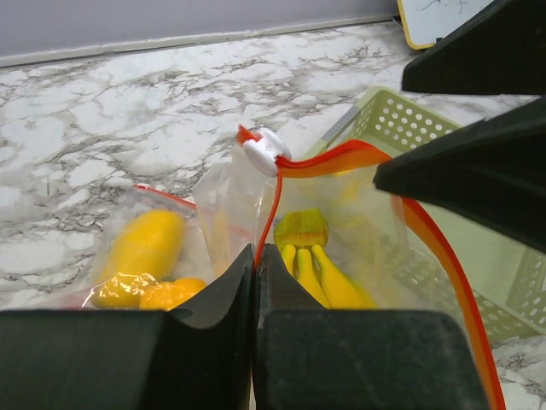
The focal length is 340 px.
Depth to the spot at (485, 90), please.
=> approx. 16.9 cm
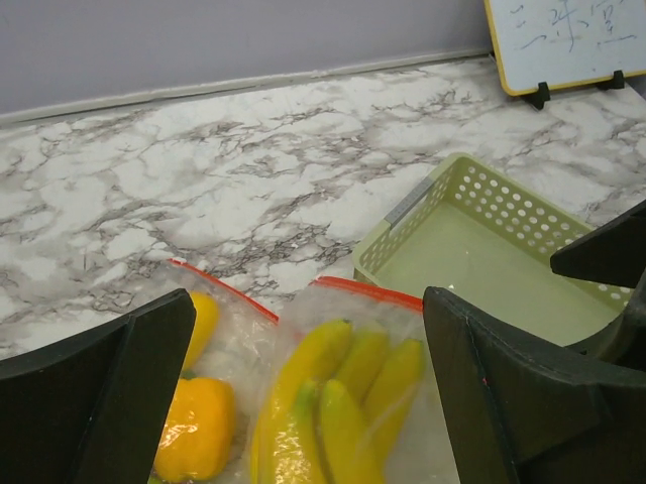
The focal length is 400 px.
Depth to the spot at (113, 274), please.
=> approx. 45.4 cm
